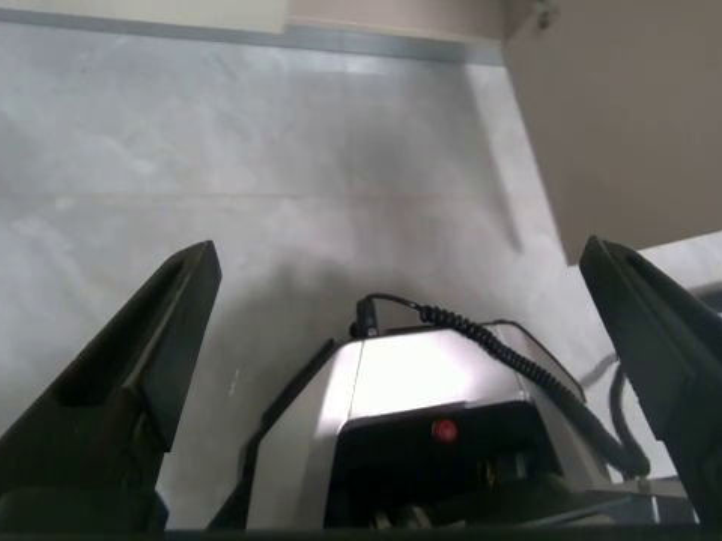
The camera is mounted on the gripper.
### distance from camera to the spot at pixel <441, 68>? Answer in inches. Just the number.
36.1

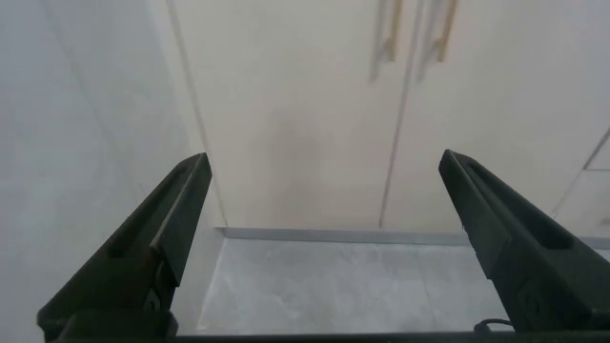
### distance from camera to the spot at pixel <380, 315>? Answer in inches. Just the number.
28.9

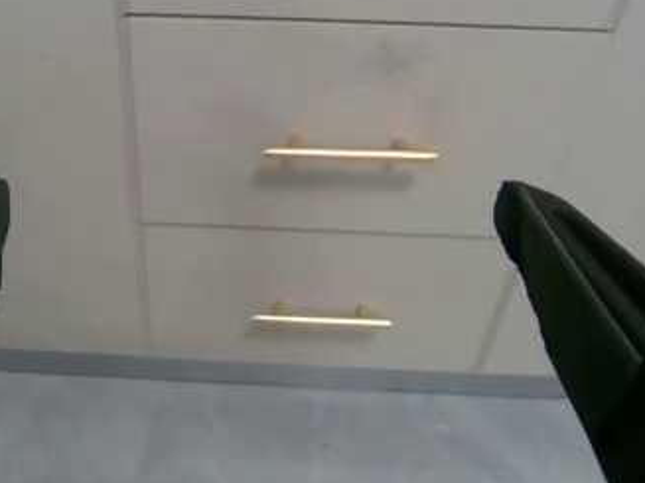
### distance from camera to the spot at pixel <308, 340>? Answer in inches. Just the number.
30.1

